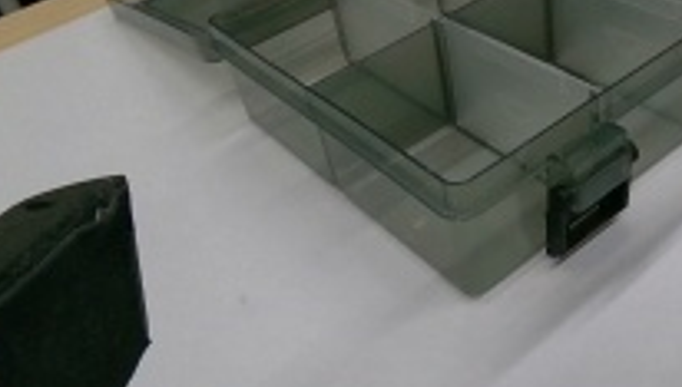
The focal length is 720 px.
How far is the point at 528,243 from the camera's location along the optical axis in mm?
184

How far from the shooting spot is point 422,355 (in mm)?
177

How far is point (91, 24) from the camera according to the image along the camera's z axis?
14.38 inches

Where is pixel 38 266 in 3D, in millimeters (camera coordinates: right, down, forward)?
(-30, 7, 76)

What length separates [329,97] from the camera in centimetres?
20.7

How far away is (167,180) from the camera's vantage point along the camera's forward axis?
0.256 metres

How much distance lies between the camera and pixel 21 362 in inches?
2.87

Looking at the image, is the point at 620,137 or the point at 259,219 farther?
the point at 259,219

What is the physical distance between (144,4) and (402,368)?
0.815 feet

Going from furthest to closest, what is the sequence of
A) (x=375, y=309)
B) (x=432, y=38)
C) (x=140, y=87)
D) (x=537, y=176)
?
(x=140, y=87)
(x=432, y=38)
(x=375, y=309)
(x=537, y=176)

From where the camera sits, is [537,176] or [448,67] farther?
[448,67]

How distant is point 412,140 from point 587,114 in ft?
0.247

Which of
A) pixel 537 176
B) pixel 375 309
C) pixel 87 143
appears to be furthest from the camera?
pixel 87 143

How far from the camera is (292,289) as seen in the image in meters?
0.204

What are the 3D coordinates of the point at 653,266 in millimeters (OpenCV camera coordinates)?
(82, 19, 179)

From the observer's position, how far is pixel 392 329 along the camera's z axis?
0.185 m

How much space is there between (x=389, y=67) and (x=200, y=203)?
0.254 feet

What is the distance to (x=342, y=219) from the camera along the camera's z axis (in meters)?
0.220

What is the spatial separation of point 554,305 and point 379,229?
59 millimetres

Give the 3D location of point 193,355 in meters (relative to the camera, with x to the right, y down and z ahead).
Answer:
(-0.038, 0.043, 0.195)

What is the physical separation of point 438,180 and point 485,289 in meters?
0.041

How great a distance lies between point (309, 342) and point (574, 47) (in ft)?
0.440

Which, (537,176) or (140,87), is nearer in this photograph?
(537,176)
